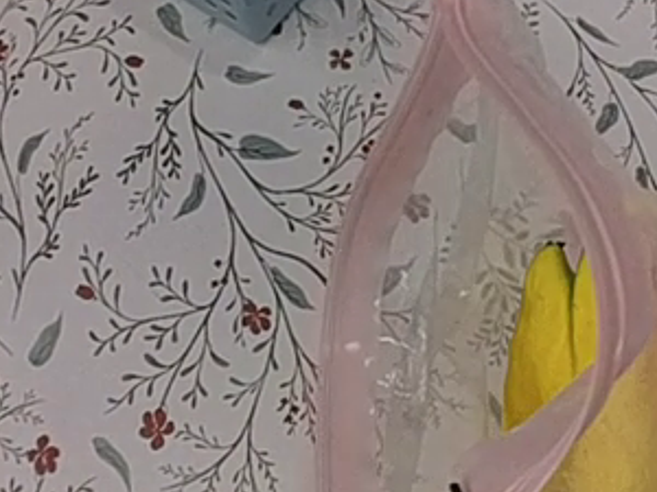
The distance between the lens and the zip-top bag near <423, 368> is 349 mm.
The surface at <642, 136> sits 368 mm from the camera.
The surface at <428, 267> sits 359 mm from the camera.
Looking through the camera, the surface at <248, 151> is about 386 mm away.
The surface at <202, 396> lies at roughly 353 mm from the camera.
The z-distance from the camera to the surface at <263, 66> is 399 mm.
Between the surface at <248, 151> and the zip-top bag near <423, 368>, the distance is 141 mm.
